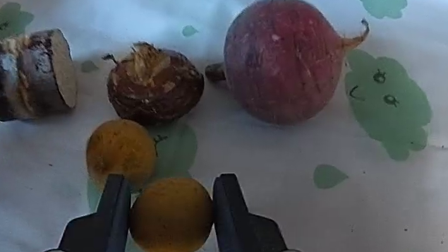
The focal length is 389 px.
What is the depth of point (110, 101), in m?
0.177
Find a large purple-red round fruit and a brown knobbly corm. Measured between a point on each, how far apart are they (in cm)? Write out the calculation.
Large purple-red round fruit: at (282, 69), depth: about 13.4 cm
Brown knobbly corm: at (156, 92), depth: about 15.3 cm
Gap across the image: about 4.6 cm
Depth gap = 15.3 - 13.4 = 1.9 cm
Straight-line distance = sqrt(gap across the image^2 + depth gap^2) = sqrt(4.6^2 + 1.9^2) = 5.0 cm
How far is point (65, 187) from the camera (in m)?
0.147
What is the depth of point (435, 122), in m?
0.152
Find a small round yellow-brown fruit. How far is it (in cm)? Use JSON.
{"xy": [172, 218], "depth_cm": 10.7}
